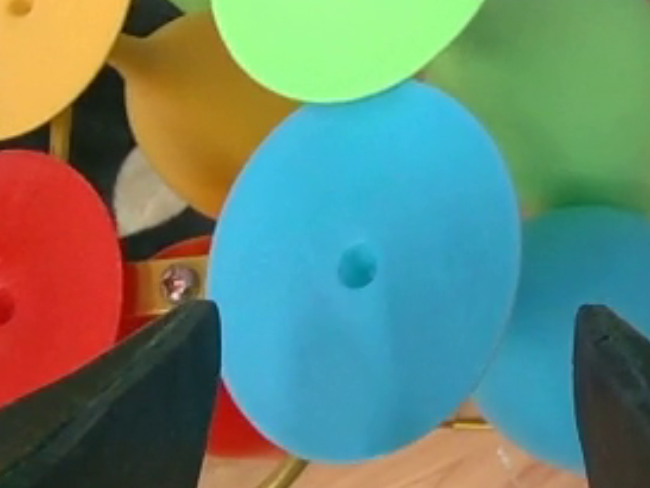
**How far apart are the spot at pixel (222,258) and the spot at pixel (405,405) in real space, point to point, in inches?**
2.1 in.

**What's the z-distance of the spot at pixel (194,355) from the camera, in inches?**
5.3 in.

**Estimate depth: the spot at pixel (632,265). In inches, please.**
9.5 in.

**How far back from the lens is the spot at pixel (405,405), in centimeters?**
17.0 cm.

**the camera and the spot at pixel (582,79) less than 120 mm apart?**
Nope.

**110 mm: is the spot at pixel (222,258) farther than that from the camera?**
Yep.

